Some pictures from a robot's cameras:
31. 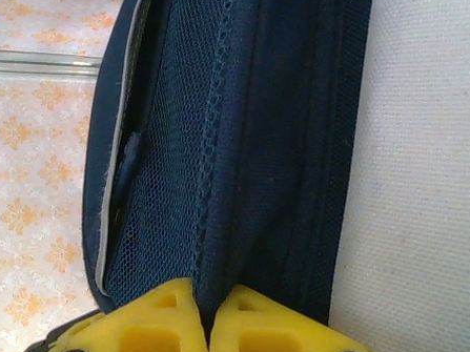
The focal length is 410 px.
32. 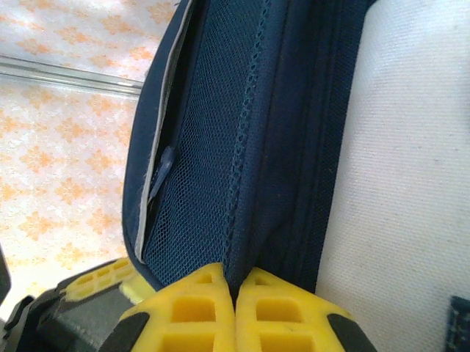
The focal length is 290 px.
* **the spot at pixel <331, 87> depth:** 105 millimeters.
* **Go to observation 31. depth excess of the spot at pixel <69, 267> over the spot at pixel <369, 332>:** 596 millimeters.
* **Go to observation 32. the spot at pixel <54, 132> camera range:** 635 millimeters.
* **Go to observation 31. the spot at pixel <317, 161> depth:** 104 millimeters.
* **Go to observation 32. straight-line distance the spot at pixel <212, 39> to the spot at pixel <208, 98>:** 26 millimeters.
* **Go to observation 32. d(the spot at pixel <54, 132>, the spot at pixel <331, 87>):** 694 millimeters.
